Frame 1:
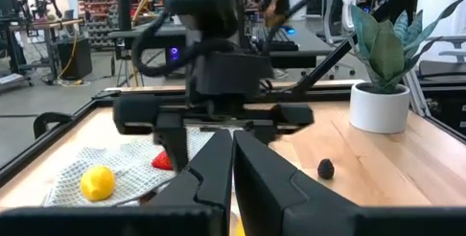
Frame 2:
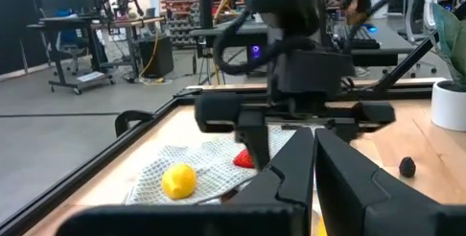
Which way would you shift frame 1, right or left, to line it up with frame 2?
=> right
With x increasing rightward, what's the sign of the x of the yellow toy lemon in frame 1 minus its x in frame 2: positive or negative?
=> negative
